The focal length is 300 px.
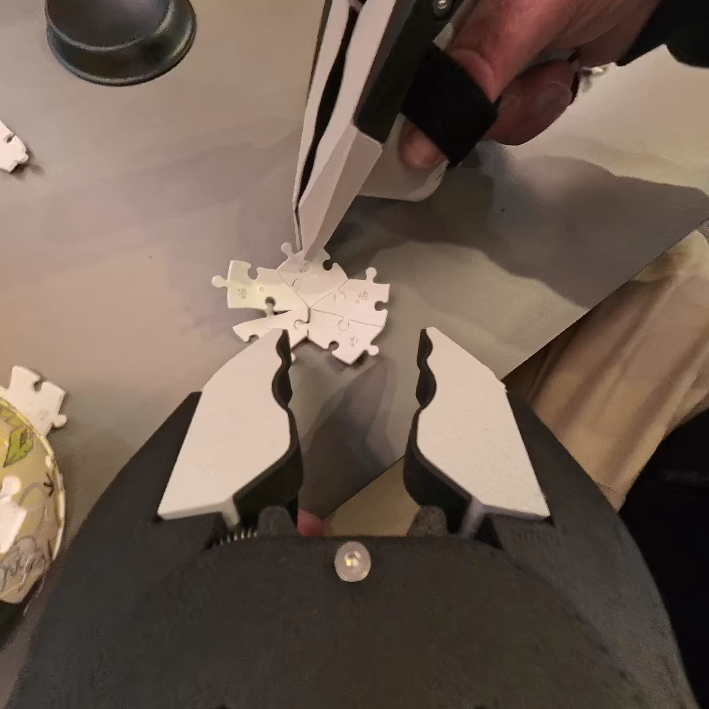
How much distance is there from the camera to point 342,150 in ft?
0.367

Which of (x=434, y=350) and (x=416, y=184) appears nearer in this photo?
(x=434, y=350)

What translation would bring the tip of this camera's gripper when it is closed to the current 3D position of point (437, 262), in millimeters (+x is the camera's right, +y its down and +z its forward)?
(48, -43, 28)

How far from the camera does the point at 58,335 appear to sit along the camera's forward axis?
0.156m

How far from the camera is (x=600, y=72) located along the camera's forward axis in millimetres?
197

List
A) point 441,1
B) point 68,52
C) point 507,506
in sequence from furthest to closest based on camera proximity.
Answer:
point 68,52
point 441,1
point 507,506

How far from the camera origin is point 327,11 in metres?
0.129

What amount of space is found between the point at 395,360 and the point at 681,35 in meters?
0.172

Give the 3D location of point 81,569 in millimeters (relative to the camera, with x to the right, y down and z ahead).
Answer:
(-47, 37, 51)

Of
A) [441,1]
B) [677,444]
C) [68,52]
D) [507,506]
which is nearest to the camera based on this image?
[507,506]

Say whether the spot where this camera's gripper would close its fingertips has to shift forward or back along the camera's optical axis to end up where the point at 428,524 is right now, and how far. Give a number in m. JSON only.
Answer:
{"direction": "back", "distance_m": 0.086}

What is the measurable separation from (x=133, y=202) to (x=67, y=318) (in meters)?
0.074

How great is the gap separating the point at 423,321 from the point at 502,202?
9.0cm

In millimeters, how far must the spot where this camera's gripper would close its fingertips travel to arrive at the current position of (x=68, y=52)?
244

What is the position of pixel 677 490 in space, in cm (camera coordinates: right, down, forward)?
(14.4, 6.1, 13.3)

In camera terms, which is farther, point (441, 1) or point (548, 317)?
point (548, 317)

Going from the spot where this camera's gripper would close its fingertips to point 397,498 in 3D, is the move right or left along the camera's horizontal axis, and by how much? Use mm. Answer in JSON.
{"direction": "right", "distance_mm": 21}

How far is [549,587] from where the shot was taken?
4.9cm

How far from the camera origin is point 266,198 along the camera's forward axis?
0.573 ft

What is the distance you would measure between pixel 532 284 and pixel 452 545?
16.3cm

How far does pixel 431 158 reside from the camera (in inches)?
4.75

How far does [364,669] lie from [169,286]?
0.589 feet

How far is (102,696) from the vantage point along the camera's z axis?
0.120 feet

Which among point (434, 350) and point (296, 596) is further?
point (434, 350)

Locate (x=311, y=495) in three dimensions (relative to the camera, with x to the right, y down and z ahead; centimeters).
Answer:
(-2.1, 7.0, 14.7)

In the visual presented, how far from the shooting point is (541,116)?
5.33 inches

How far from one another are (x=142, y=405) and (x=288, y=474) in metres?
0.122
